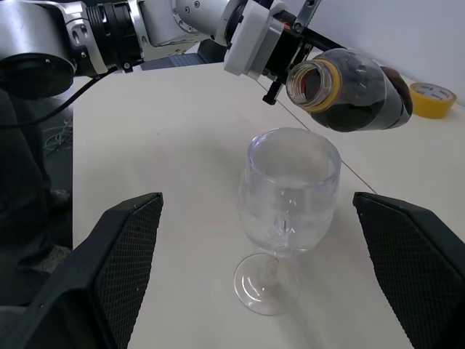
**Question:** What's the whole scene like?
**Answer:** A white tabletop holds a clear stemmed glass, with a roll of yellow tape near the right edge. Above the glass, a grey and black robot arm grips an open bottle of dark liquid on its side. Two black gripper fingers frame the view at the lower left and right.

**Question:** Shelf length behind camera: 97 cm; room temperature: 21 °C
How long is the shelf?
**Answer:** The shelf is 97 cm long.

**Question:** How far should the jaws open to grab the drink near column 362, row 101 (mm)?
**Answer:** 51

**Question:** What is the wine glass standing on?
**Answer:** The wine glass is standing on a white table.

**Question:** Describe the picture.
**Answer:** A robot arm holds a bottle of dark liquid tilted over a clear stemmed glass on a white table.

